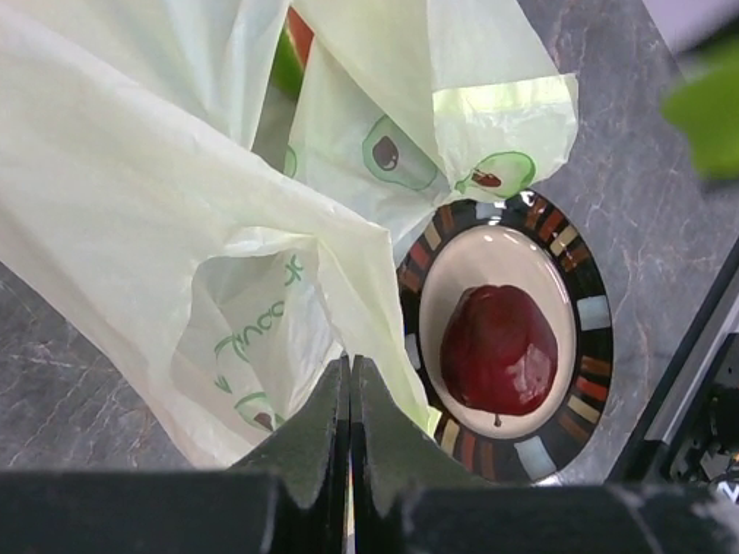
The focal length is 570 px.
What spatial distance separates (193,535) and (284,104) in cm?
35.4

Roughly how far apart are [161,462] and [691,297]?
1.759 ft

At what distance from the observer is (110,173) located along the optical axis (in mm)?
186

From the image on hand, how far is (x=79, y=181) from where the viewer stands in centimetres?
18.7

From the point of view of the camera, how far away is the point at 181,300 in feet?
0.64

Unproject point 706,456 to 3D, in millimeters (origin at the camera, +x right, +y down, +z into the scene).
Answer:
(319, 171, 538)

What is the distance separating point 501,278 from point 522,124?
0.19 m

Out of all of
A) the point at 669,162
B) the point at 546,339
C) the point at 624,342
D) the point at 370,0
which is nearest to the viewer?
the point at 370,0

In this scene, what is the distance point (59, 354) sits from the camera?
0.941 ft

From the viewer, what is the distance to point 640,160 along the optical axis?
0.58 meters

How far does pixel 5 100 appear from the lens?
18.1 cm

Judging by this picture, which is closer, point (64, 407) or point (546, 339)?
point (64, 407)

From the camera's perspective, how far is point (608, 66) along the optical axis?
0.57m

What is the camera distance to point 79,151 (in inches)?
7.28

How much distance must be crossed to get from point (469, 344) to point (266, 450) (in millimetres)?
288

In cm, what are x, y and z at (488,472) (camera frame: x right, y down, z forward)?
(8.1, 13.4, 38.7)

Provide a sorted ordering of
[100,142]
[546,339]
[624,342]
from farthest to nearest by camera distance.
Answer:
[624,342] → [546,339] → [100,142]

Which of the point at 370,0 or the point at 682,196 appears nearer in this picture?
the point at 370,0

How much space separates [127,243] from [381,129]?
0.18 metres

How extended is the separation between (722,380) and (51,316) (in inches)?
23.84

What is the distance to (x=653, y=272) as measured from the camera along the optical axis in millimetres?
563

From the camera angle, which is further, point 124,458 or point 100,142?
point 124,458

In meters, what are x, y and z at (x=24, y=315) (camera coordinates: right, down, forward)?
(-0.174, 0.019, 0.282)
